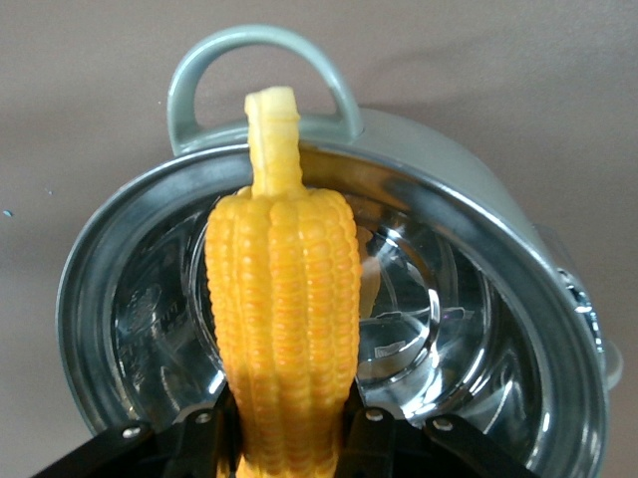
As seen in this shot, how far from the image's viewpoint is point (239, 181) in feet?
0.456

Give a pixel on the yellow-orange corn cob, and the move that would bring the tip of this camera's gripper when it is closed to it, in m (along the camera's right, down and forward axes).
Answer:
(284, 329), offset (0.000, -0.033, -0.046)

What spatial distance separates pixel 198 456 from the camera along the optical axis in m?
0.091

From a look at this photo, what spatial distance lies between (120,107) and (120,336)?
0.172 meters

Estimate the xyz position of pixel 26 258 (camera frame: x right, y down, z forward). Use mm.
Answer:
(-262, 16, 339)

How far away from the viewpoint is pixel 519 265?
0.124 metres

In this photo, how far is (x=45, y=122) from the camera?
288mm

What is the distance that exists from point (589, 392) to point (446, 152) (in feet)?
0.341

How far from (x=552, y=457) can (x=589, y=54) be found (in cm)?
20.3

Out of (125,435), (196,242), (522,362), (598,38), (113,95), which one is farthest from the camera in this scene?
(113,95)

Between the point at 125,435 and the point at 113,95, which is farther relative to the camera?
the point at 113,95

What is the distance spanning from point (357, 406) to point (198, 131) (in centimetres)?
11.5

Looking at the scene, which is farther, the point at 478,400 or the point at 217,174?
the point at 478,400

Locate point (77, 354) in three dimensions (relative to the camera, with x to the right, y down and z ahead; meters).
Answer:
(-0.113, 0.053, 0.177)

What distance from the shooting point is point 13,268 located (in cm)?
34.5

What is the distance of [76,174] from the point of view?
298mm

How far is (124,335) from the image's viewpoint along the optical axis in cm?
18.7

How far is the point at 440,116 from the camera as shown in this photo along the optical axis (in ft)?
0.766
